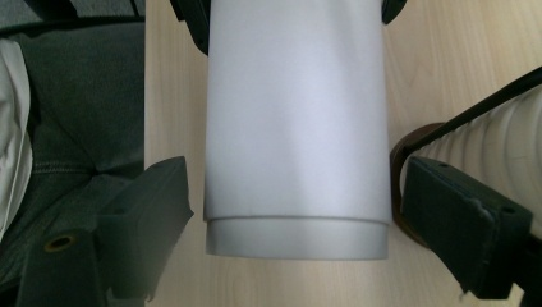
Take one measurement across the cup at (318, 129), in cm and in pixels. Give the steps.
Actual span ≈ 6.5 cm
Edge pixels: (206, 129), (386, 129)
Span in the image = 386 - 206 = 180 px
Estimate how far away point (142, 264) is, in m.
0.066
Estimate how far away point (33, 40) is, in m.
0.334
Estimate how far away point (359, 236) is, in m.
0.087
